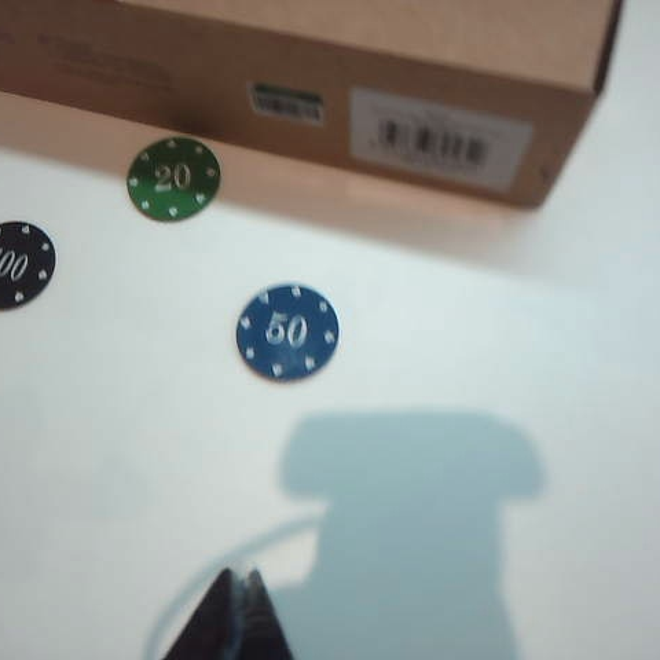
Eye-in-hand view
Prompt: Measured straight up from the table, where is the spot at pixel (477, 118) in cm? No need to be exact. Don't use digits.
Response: Five centimetres

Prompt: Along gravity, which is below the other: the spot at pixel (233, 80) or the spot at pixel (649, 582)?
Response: The spot at pixel (649, 582)

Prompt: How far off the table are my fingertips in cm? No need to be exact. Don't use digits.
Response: Twelve centimetres

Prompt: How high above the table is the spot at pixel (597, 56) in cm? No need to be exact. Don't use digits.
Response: Seven centimetres

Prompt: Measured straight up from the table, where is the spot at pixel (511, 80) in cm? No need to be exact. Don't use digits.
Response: Six centimetres

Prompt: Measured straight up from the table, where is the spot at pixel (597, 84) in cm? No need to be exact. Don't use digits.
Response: Seven centimetres

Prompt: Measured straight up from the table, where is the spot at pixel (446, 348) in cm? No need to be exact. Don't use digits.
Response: Zero centimetres

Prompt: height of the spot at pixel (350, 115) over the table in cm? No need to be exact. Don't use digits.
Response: Three centimetres

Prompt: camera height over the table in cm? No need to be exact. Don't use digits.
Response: Twenty-two centimetres

